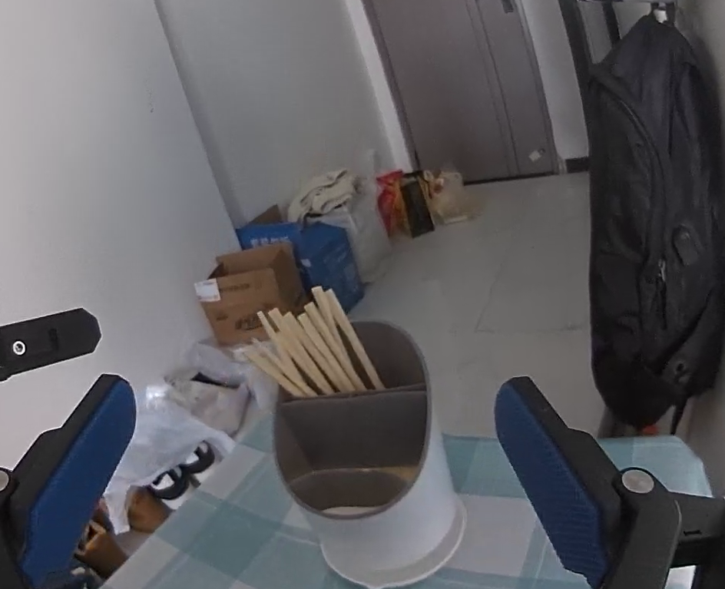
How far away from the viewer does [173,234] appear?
1.270 m

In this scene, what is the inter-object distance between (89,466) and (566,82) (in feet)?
8.129

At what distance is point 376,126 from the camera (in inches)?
96.30

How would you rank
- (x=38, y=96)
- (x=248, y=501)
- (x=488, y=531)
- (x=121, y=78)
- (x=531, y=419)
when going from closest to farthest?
(x=531, y=419) < (x=488, y=531) < (x=248, y=501) < (x=38, y=96) < (x=121, y=78)

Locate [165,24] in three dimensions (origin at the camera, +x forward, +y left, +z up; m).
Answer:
(1.215, 0.608, 0.840)

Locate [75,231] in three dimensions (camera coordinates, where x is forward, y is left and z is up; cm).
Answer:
(99.7, 69.8, 14.2)

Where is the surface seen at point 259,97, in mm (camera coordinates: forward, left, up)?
(1627, 376, 734)

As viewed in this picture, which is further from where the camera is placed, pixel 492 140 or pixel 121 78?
pixel 492 140

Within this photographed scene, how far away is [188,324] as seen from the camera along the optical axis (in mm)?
1313

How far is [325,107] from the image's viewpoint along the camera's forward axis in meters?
2.004

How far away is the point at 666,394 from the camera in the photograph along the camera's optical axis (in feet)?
1.451

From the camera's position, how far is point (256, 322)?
128.1 cm

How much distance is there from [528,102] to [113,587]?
2.479 m

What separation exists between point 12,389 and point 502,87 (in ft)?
7.900

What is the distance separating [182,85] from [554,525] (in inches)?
60.05

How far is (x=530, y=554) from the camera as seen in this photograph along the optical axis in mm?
296

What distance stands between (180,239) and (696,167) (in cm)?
126.1

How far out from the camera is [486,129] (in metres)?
2.366

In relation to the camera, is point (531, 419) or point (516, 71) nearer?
point (531, 419)

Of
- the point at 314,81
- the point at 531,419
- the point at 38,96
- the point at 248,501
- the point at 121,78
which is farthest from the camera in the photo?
the point at 314,81

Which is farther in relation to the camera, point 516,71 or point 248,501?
point 516,71

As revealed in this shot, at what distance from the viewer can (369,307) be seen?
160.1 cm

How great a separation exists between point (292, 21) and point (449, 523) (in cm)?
203.6
